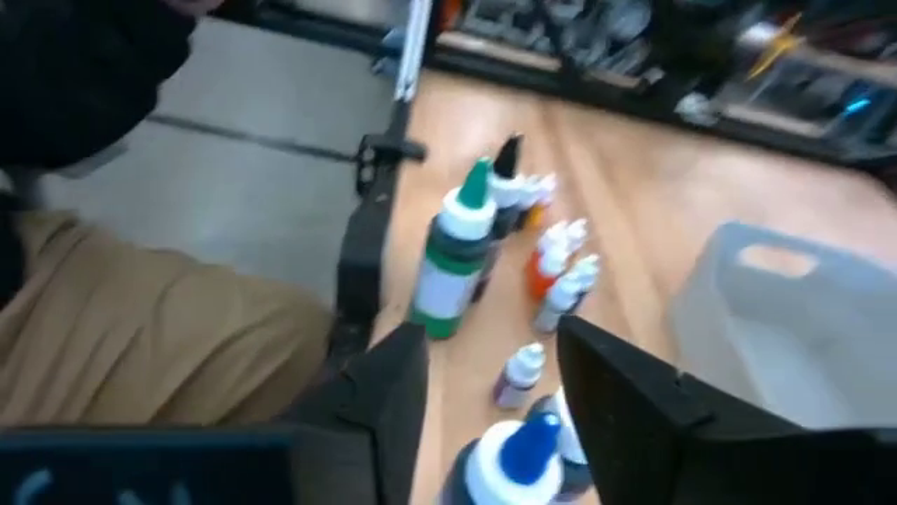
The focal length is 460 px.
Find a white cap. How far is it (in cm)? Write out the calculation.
Location: (527, 359)
Edge pixels: (525, 347), (525, 385)
Apparent size = 385 - 347 = 38 px
Physical size: about 2.1 cm
Depth = focal length * physical size / apparent size = 460 * 2.1 / 38 = 25.4 cm
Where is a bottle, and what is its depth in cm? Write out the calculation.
Location: (456, 250)
Edge pixels: (426, 240), (485, 254)
Apparent size = sqrt((485 - 426)^2 + (254 - 240)^2) = 61 px
Physical size: about 3.2 cm
Depth = focal length * physical size / apparent size = 460 * 3.2 / 61 = 24.1 cm
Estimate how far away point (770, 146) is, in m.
0.690
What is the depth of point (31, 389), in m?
0.394
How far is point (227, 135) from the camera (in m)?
1.771
